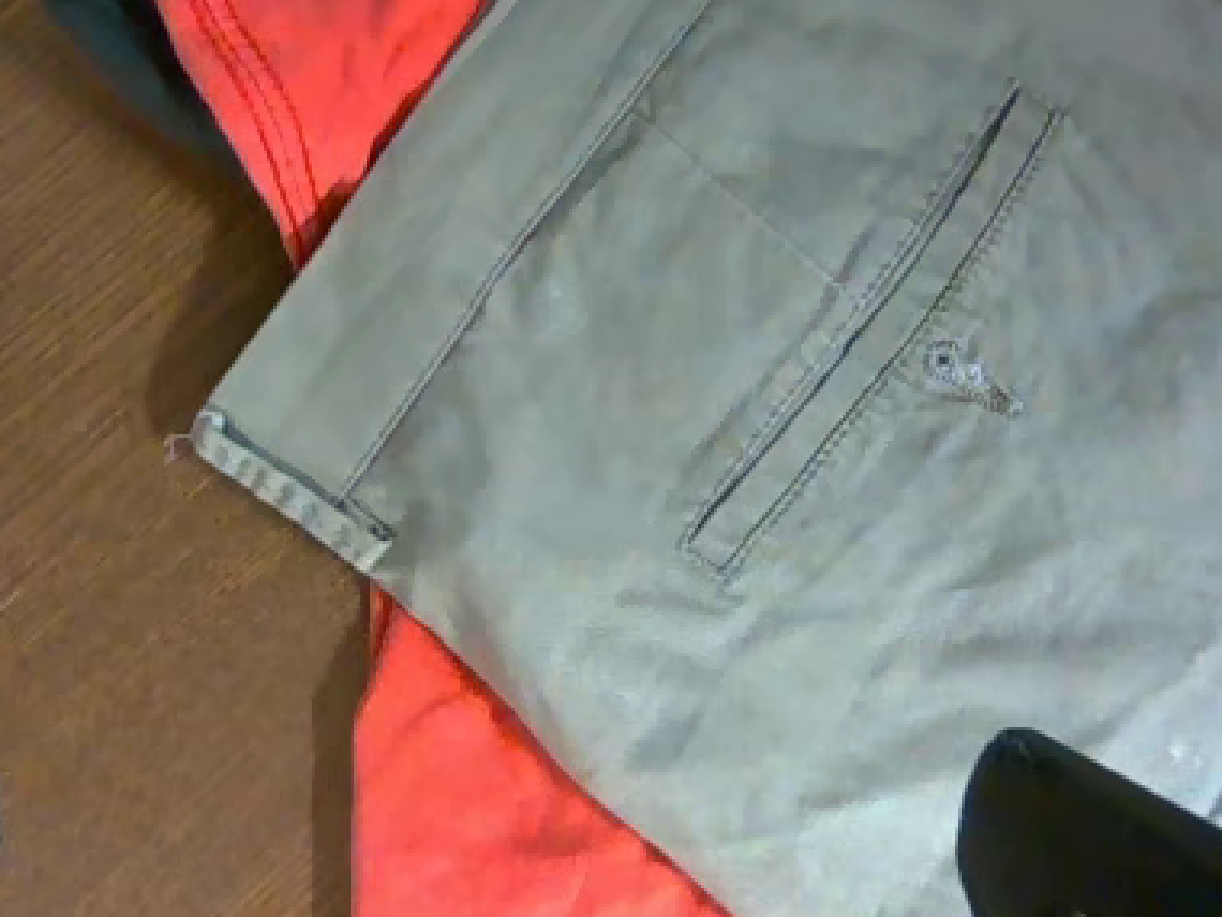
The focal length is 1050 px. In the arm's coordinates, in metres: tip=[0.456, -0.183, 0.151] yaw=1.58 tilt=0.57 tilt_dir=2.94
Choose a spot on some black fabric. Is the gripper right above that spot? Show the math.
Black fabric: pixel (104, 11)
Where the gripper would land: (394, 625)
Gap right in the picture ≈ -0.064 m
Gap up in the picture ≈ 0.128 m
Picture right, in the arm's axes = (cos(yaw), sin(yaw)) = (cos(1.58), sin(1.58)) = (-0.009, 1.000)
Picture up, in the arm's axes = (-sin(yaw), cos(yaw)) = (-1.000, -0.009)
Move = gap right * picture right + gap up * picture up = -0.064 * (-0.009, 1.000) + 0.128 * (-1.000, -0.009) = (-0.127, -0.065) m
Goal = tip + move = (0.456, -0.183) + (-0.127, -0.065) = (0.329, -0.248) m
Length of the move = sqrt((-0.127)^2 + (-0.065)^2) = 0.143 m
Lined up (within 0.02 m)? 0.143 >= 0.02, so no
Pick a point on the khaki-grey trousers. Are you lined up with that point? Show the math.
Khaki-grey trousers: pixel (876, 371)
Where the gripper would land: (394, 625)
Gap right in the picture ≈ 0.108 m
Gap up in the picture ≈ 0.058 m
Picture right, in the arm's axes = (cos(yaw), sin(yaw)) = (cos(1.58), sin(1.58)) = (-0.009, 1.000)
Picture up, in the arm's axes = (-sin(yaw), cos(yaw)) = (-1.000, -0.009)
Move = gap right * picture right + gap up * picture up = 0.108 * (-0.009, 1.000) + 0.058 * (-1.000, -0.009) = (-0.059, 0.107) m
Goal = tip + move = (0.456, -0.183) + (-0.059, 0.107) = (0.397, -0.076) m
Length of the move = sqrt((-0.059)^2 + 0.107^2) = 0.122 m
Lined up (within 0.02 m)? 0.122 >= 0.02, so no
